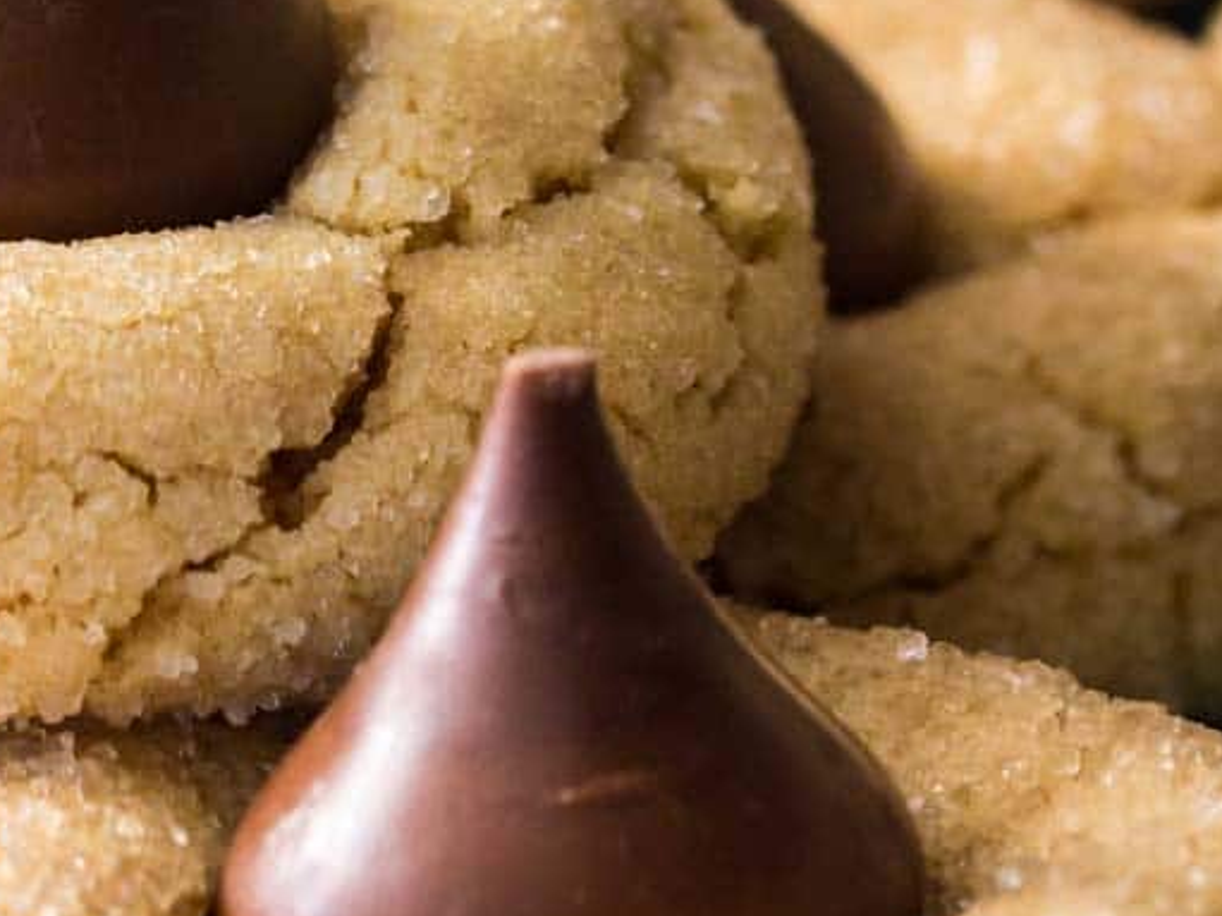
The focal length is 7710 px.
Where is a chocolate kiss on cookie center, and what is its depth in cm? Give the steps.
Position in the image: (570, 749)
Edges: (338, 706), (905, 819)
Apparent size = sqrt((905 - 338)^2 + (819 - 706)^2) = 578 px
Physical size ≈ 1.9 cm
Distance from the camera = focal length * physical size / apparent size = 7710 * 1.9 / 578 = 25.3 cm
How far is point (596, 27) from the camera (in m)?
0.276
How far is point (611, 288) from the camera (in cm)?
26.8
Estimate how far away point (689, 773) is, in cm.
24.7
